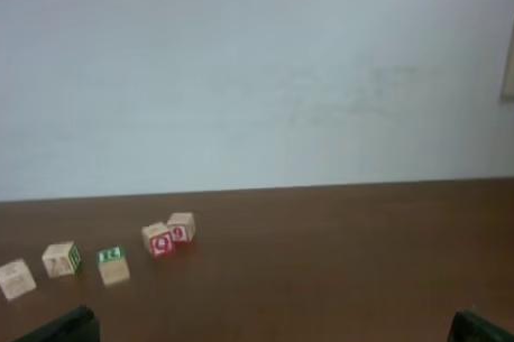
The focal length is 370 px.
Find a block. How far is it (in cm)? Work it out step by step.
Pixel: (14, 277)
Endpoints: (7, 263), (22, 294)
Size in pixels = sqrt((22 - 7)^2 + (294 - 263)^2) = 34 px
True size: about 4.1 cm
Depth = focal length * true size / size in pixels = 370 * 4.1 / 34 = 44.6 cm
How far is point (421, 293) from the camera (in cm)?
38.1
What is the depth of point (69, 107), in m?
0.599
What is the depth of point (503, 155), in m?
0.608
